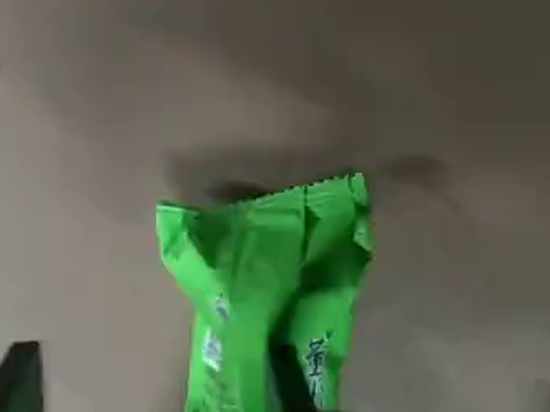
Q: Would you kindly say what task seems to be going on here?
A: Possibly picking up or placing an item
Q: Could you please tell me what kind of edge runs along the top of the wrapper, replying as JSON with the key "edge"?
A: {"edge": "jagged, zigzag"}
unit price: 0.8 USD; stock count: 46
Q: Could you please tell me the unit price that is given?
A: 0.8 USD
Q: In which direction and by how much should the end effector translate sideways to align with the green packet seen at <266, 304>?
A: right by 1.1 inches
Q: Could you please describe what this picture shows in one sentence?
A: A crinkled bright green packet with some printed characters is seen against a plain brownish-grey surface, with a dark object partly visible at the lower left edge.
